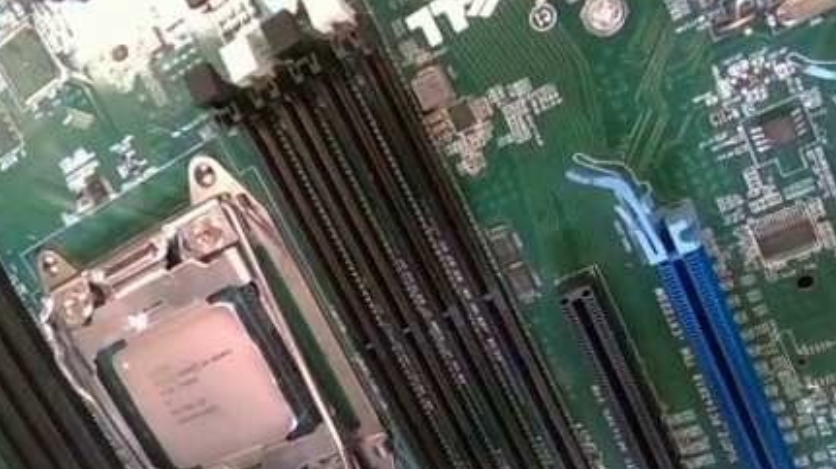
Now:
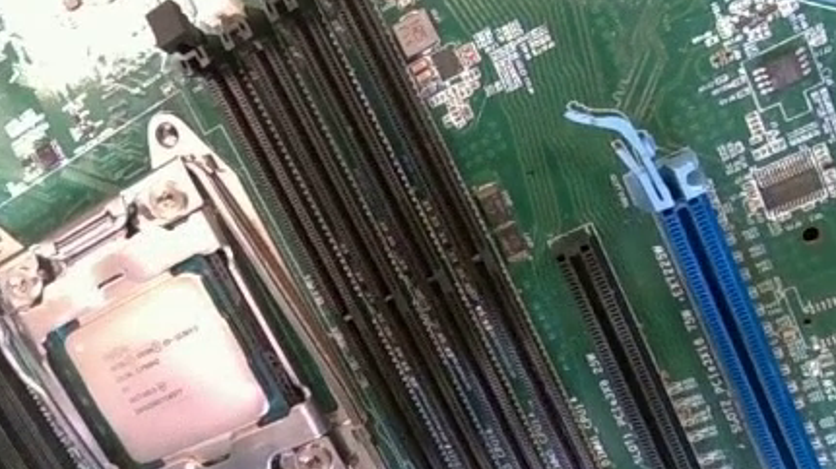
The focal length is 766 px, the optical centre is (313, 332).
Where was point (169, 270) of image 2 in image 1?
[206, 299]
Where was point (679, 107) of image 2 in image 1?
[681, 161]
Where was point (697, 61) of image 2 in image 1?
[697, 119]
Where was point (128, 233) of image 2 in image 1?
[169, 264]
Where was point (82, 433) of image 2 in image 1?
[129, 438]
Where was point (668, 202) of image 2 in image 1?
[662, 256]
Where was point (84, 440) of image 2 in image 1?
[130, 445]
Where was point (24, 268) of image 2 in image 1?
[76, 291]
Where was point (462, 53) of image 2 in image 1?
[475, 107]
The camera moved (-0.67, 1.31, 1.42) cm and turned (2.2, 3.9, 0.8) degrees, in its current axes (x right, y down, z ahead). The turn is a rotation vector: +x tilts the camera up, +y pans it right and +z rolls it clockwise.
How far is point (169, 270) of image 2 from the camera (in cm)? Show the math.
In image 1: (206, 299)
Lens distortion: small
Without the rotation = (206, 299) rotated by (-2.2, -3.9, -0.8) degrees = (152, 330)
Disparity in y = 330 - 270 = 60 px
Pixels from centre = 330 - 332 = -2 px
Depth = (focal length · move down - pixels from centre · move ahead) / disparity = (766 · 1.31 - (-2) · 1.42) / 60 = (1003.46 - (-2.84)) / 60 = 1006.3 / 60 = 16.8 cm
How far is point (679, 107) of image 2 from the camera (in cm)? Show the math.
In image 1: (681, 161)
Lens distortion: small
Without the rotation = (681, 161) rotated by (-2.2, -3.9, -0.8) degrees = (614, 192)
Disparity in y = 192 - 107 = 85 px
Pixels from centre = 192 - 332 = -140 px
Depth = (focal length · move down - pixels from centre · move ahead) / disparity = (766 · 1.31 - (-140) · 1.42) / 85 = (1003.46 - (-198.8)) / 85 = 1202.26 / 85 = 14.1 cm
